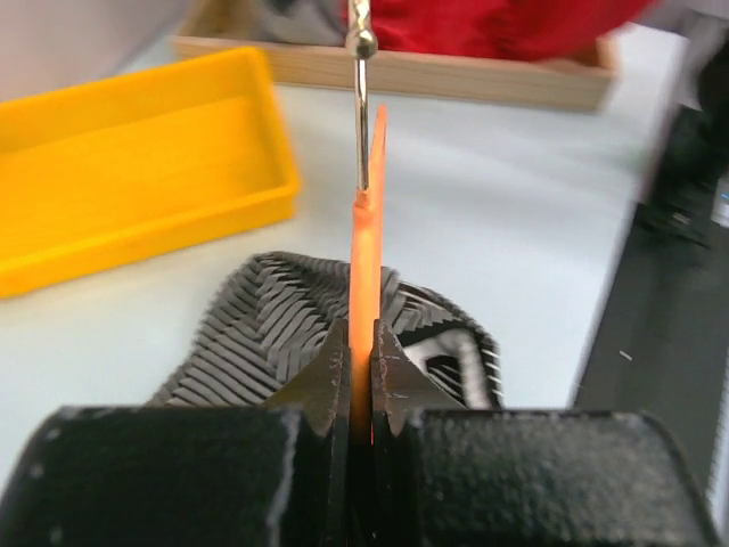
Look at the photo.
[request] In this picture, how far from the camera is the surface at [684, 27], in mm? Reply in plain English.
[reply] 646mm from the camera.
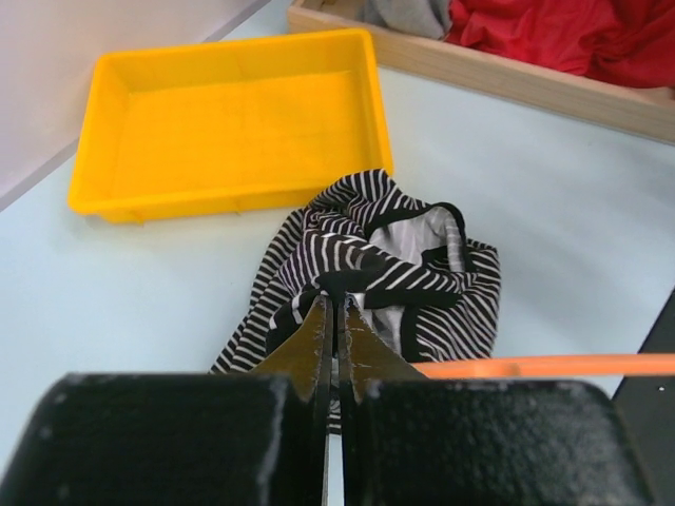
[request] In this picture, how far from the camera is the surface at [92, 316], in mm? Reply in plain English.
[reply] 469mm from the camera.
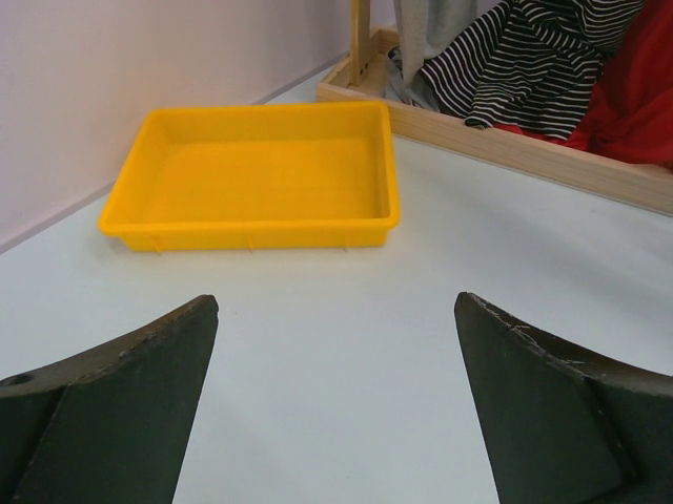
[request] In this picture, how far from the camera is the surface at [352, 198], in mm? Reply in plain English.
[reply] 592mm from the camera.
